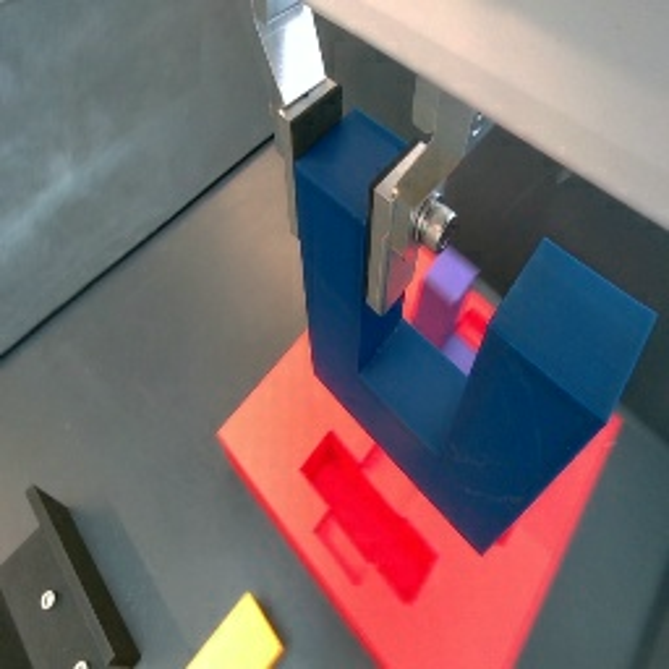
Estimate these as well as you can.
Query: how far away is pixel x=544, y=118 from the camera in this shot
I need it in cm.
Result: Approximately 6.6 cm.
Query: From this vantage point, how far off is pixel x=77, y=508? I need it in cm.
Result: Approximately 34.6 cm.
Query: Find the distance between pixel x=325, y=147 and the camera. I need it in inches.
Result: Approximately 5.4 in.
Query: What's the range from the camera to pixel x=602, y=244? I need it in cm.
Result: Approximately 35.6 cm.
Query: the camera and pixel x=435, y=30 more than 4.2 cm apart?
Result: Yep.
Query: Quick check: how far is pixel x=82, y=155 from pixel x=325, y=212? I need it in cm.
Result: Approximately 40.7 cm.
